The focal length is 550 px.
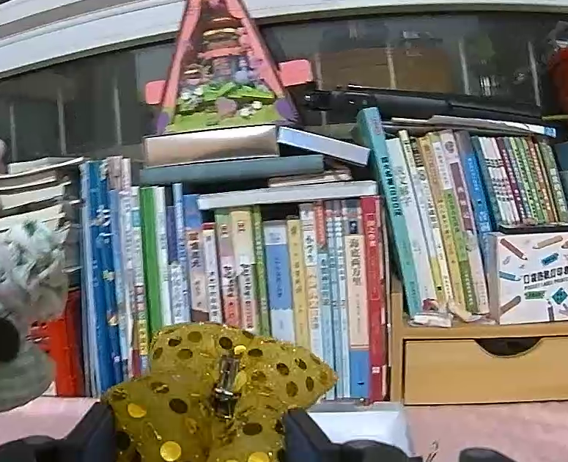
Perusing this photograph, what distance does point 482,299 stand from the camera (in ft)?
2.015

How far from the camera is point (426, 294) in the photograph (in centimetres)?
61.9

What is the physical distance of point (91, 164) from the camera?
60.5 centimetres

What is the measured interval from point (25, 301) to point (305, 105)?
1.690ft

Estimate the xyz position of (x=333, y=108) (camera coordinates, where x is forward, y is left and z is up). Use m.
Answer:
(0.656, -0.063, 0.149)

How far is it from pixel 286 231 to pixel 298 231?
0.047ft

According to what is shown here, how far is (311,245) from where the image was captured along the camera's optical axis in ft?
2.046

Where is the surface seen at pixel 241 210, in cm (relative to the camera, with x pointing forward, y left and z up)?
(62.4, 4.8, 2.4)

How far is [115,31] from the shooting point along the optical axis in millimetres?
809

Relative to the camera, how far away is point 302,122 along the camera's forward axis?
2.246 ft

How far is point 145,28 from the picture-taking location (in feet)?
2.624

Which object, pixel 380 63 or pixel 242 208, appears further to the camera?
pixel 380 63

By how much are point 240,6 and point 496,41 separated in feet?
1.381

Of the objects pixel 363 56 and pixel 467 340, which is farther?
pixel 363 56

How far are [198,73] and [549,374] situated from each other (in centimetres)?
55.7

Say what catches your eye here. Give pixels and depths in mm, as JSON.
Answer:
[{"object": "gold sequined bow", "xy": [219, 435], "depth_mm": 133}]

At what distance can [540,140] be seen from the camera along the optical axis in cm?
59.8

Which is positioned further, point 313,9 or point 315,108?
point 313,9
